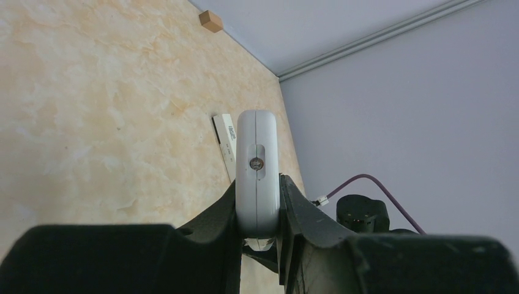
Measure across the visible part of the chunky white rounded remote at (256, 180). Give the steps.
Physical size: about 1.7 cm
Edges: (235, 180), (278, 180)
Size in the image = 278 - 235 = 43 px
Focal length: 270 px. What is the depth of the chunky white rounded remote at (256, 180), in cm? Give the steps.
Distance from the camera = focal length * physical size / size in the image = 270 * 1.7 / 43 = 10.7 cm
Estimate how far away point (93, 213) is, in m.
0.255
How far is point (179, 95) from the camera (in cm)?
42.5
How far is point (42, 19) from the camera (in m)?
0.262
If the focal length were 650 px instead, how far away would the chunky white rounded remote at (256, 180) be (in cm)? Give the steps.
Distance from the camera = focal length * physical size / size in the image = 650 * 1.7 / 43 = 25.7 cm
